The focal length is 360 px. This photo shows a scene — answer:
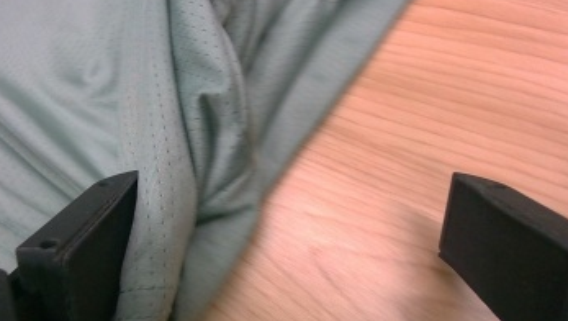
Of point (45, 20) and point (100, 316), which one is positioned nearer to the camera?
point (100, 316)

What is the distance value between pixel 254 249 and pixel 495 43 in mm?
121

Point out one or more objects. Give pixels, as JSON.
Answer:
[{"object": "wrinkled green hem", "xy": [187, 172]}]

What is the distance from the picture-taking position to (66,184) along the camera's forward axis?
0.10 metres

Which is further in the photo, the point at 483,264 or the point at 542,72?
the point at 542,72

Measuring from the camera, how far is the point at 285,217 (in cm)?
11.7

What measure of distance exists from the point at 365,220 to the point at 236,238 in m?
0.04

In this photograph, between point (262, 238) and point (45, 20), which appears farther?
point (45, 20)

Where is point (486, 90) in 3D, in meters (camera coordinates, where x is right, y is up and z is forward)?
(0.073, 0.025, 0.132)

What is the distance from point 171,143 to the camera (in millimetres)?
84

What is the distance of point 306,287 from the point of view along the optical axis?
10.7 centimetres

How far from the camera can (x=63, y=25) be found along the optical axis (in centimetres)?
15.1

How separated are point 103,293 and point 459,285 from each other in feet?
0.31

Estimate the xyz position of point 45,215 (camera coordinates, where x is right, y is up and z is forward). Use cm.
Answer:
(-6.8, -1.6, 9.6)

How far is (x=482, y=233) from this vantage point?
0.254 ft

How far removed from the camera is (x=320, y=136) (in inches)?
4.55

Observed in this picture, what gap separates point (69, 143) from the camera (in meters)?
0.11

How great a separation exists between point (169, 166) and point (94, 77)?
7.1cm
